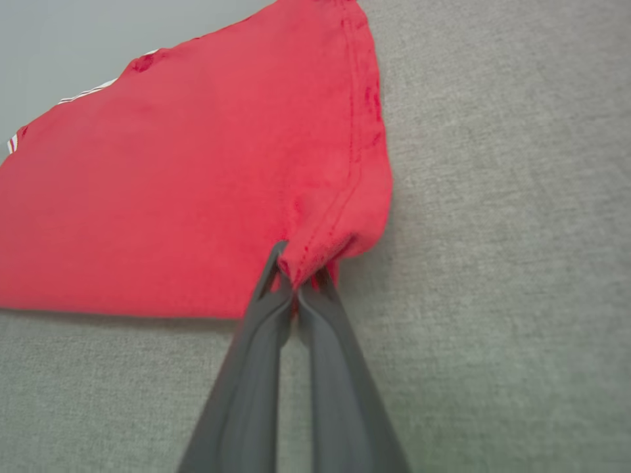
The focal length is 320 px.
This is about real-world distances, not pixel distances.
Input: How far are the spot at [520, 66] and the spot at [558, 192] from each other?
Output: Approximately 0.07 m
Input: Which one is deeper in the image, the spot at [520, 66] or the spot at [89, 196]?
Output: The spot at [89, 196]
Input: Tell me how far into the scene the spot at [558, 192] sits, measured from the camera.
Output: Approximately 0.11 m
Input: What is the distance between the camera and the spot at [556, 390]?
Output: Approximately 0.09 m
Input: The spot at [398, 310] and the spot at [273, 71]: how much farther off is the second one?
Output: Approximately 0.10 m
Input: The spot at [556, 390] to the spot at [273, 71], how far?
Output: Approximately 0.22 m
